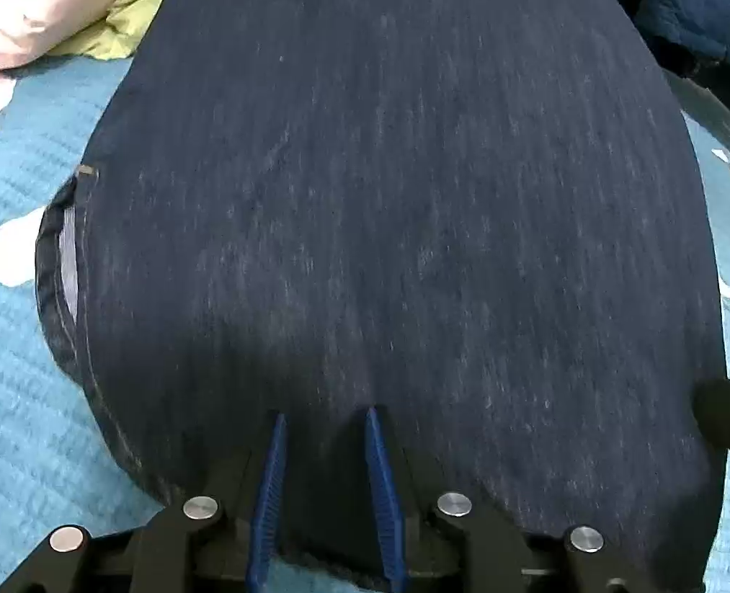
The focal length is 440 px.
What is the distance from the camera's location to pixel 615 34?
0.16m

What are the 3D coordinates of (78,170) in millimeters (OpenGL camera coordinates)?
(-113, 52, -145)

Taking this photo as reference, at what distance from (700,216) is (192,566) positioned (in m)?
0.18

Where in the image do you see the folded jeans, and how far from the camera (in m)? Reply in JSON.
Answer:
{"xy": [398, 174], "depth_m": 0.130}

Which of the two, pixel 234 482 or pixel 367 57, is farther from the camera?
pixel 367 57

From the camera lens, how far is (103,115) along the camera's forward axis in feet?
0.52

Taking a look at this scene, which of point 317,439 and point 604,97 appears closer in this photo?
point 317,439

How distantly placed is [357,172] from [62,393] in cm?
18.4

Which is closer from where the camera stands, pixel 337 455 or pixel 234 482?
pixel 234 482

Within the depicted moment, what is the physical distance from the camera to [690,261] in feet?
0.40

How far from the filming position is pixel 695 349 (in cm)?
11.3

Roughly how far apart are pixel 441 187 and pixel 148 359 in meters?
0.10

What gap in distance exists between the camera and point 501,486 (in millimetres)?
108

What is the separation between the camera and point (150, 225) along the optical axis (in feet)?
0.43

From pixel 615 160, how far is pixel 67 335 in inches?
7.93

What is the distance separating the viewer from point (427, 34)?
14.6 centimetres

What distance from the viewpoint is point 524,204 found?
0.13 m

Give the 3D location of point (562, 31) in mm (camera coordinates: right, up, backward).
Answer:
(86, 112, -150)
